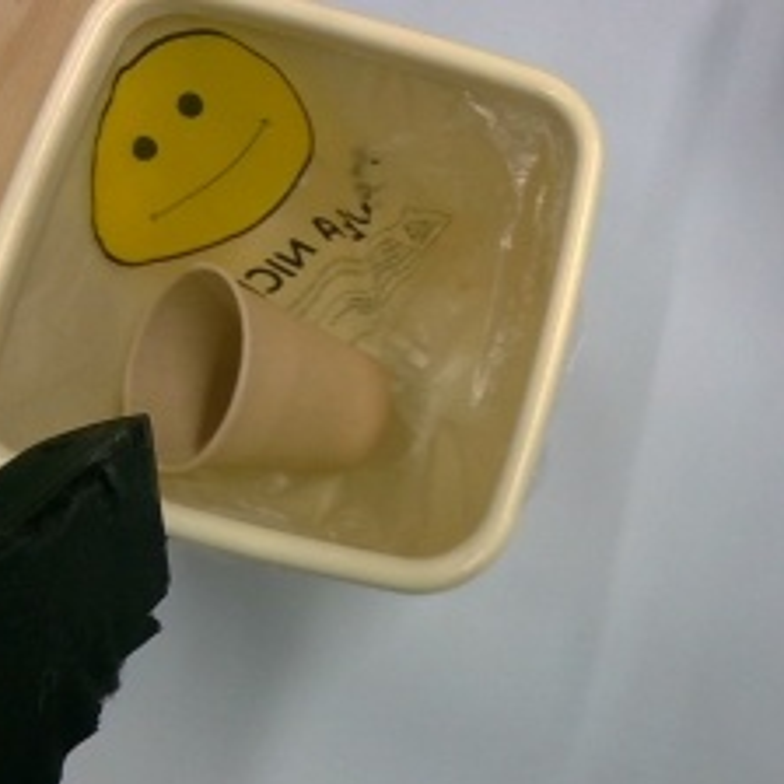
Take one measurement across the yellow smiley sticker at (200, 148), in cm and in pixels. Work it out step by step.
Actual span ≈ 6.9 cm
Opposite edges: (96, 148), (313, 148)
Apparent span = 313 - 96 = 217 px
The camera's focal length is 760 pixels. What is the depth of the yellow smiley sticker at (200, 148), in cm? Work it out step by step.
Depth = focal length · actual span / apparent span = 760 · 6.9 / 217 = 24.2 cm
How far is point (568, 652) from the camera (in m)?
0.335
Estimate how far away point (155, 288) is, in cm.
27.8
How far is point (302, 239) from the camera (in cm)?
29.2
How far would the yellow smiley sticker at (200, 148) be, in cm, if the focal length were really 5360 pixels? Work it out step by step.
Depth = focal length · actual span / apparent span = 5360 · 6.9 / 217 = 170.4 cm
